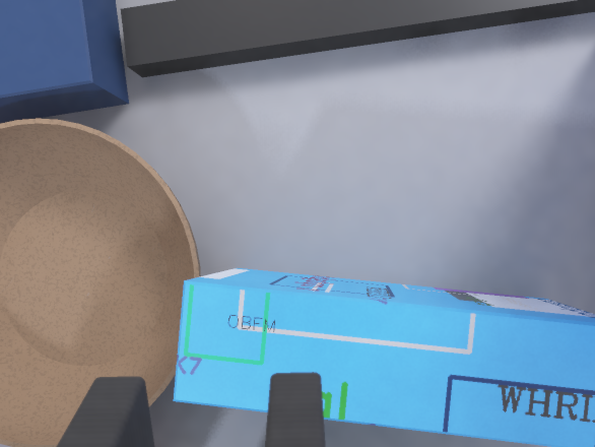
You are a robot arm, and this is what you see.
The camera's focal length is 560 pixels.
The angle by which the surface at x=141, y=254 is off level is 0 deg.
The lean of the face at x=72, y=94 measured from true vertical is 0 deg.
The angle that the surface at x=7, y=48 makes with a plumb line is 90 deg.
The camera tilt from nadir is 7 deg.
